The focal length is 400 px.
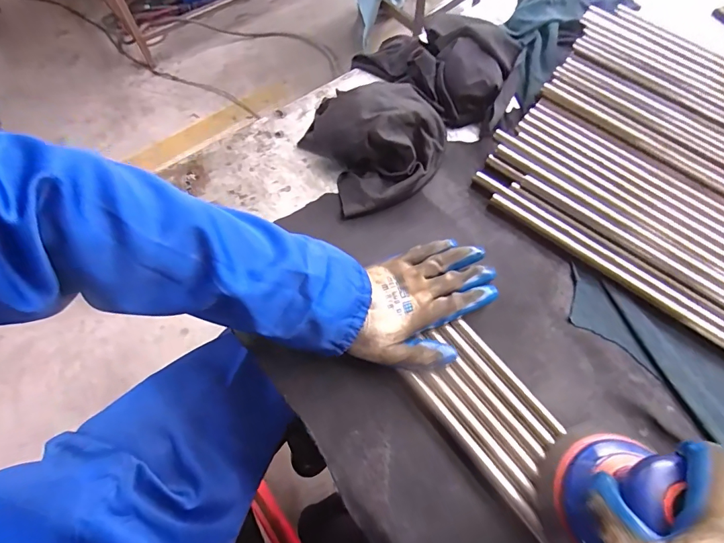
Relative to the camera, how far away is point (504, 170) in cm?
47.4

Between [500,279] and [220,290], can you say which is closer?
[220,290]

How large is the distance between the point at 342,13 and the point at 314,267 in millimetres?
1730

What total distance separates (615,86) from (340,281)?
17.56 inches

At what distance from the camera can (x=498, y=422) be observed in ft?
1.21

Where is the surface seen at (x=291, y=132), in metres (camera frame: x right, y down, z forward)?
(-0.088, -0.175, 0.506)

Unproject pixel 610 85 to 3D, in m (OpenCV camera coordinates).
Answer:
(0.310, -0.232, 0.505)

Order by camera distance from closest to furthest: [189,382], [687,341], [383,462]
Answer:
[383,462], [687,341], [189,382]

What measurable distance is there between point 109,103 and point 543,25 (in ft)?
5.04

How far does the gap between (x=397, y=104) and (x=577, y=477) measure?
411mm

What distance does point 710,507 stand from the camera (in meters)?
0.23

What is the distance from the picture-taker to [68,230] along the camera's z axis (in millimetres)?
247

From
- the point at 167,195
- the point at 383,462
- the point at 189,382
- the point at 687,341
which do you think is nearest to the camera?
the point at 167,195

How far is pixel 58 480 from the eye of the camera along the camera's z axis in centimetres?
37.7

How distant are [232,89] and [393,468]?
5.202ft

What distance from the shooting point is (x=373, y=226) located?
46.2 cm

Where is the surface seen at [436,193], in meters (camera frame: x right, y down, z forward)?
(0.087, -0.091, 0.475)

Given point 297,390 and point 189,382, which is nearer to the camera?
point 297,390

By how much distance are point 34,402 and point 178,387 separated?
37.85 inches

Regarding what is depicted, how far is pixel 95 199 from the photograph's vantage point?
254 mm

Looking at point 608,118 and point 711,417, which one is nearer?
point 711,417

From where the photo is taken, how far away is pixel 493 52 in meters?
0.53

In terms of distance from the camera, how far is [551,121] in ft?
1.65
